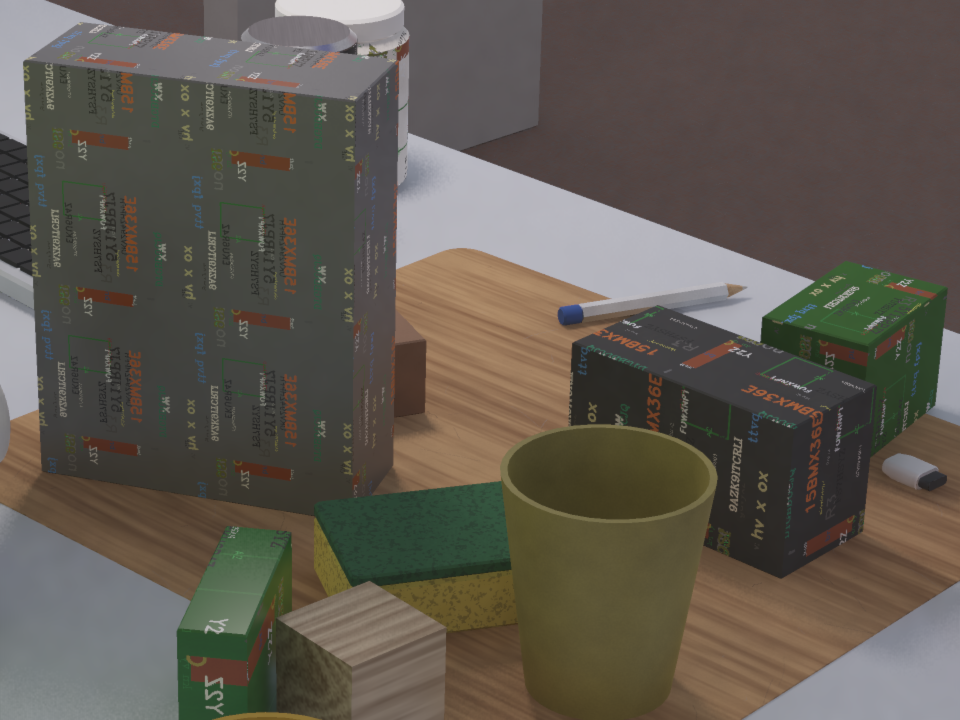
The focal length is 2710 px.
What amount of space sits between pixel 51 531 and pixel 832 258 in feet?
7.50

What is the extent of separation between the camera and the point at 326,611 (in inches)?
42.76

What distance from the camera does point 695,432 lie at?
122.8cm

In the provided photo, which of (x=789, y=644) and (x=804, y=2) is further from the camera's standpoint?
(x=804, y=2)

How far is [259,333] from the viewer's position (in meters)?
1.23

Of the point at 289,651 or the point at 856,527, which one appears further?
the point at 856,527

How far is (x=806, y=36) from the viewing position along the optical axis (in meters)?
4.27

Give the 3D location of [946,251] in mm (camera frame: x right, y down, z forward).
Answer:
(596, -139, 3459)

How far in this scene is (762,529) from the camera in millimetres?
1217

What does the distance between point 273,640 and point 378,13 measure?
0.60 metres

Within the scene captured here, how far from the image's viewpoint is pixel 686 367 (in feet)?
4.07

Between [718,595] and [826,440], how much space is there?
0.09 m

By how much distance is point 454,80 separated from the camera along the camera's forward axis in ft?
12.10

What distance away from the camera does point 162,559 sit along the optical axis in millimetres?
1221

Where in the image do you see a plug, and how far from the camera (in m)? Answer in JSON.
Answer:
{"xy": [913, 472], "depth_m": 1.301}

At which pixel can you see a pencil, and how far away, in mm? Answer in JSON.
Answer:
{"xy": [646, 301], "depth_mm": 1484}

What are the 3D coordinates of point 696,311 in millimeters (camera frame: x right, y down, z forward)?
(119, -27, 1495)

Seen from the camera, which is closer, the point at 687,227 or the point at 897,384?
the point at 897,384

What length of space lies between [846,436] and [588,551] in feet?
0.68
